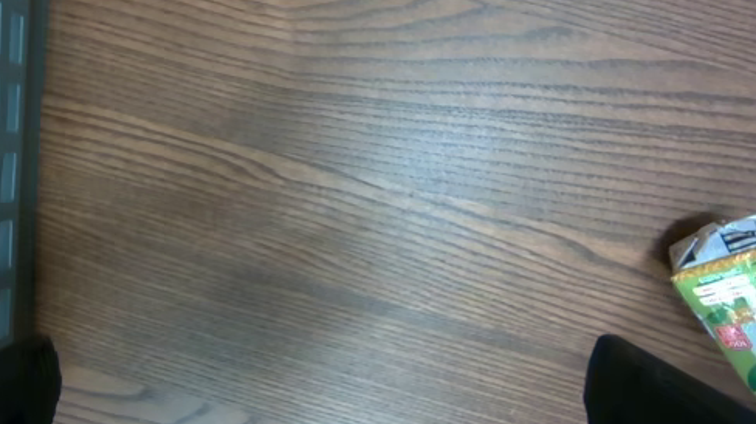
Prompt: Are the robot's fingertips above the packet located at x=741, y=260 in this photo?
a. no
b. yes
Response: a

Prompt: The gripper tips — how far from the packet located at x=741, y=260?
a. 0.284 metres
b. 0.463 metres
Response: a

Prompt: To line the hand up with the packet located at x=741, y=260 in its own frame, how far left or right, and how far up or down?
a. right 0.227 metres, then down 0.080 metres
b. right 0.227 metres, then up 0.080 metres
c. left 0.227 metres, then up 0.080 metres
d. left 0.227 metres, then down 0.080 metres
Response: a

